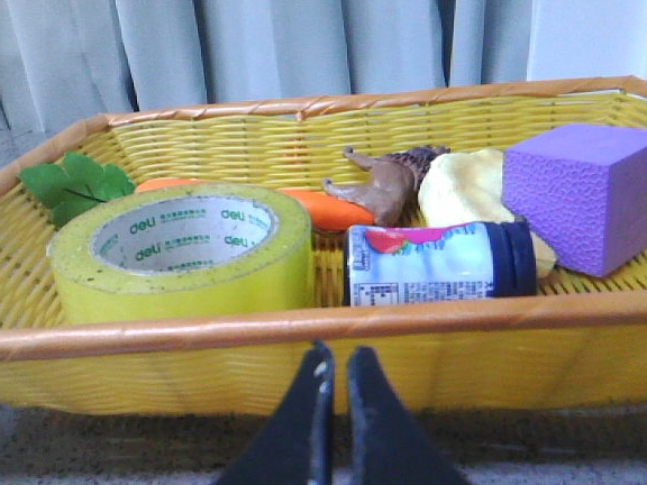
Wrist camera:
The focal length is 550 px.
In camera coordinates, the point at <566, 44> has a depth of 0.58 m.
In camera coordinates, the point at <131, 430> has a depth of 0.22 m.
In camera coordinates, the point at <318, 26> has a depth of 0.58 m.
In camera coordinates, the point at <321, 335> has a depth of 0.16 m.
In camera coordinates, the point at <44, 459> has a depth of 0.21 m.
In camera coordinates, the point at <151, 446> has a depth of 0.21 m.
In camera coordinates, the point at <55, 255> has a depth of 0.23 m.
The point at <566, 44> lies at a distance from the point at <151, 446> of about 0.57 m.
